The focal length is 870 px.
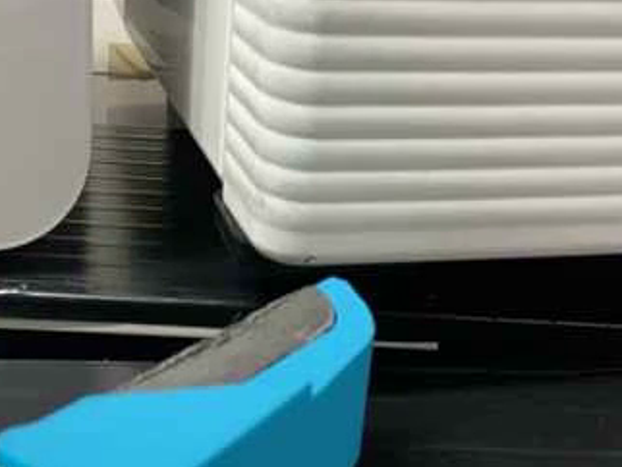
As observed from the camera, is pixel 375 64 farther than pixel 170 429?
Yes

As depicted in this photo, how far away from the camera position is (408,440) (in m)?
0.260

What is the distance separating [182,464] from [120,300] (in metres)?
0.212

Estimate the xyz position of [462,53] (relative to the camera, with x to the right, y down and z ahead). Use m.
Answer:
(0.040, -0.048, 0.236)

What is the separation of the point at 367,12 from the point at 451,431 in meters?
0.125

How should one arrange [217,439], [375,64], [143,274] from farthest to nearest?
[143,274] > [375,64] > [217,439]

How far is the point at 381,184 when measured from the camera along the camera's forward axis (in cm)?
24.9

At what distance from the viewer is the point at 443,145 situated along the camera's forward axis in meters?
0.248

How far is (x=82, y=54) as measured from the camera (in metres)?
0.269

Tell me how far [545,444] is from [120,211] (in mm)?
185

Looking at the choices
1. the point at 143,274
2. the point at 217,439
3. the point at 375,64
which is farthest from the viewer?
the point at 143,274

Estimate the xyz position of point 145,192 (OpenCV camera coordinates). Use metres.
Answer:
(-0.072, -0.018, 0.376)

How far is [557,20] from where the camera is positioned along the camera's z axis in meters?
0.238

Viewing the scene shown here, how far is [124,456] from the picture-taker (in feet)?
0.292

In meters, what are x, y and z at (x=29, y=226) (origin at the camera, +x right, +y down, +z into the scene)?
(-0.096, -0.002, 0.292)

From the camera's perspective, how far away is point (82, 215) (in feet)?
1.140

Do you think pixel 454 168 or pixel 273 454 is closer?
pixel 273 454

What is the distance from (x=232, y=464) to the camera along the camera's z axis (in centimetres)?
9.6

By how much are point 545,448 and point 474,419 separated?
0.021 metres

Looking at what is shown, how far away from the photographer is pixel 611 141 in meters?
0.259

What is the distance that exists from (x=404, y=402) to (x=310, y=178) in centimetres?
8.1

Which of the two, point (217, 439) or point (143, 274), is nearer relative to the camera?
point (217, 439)
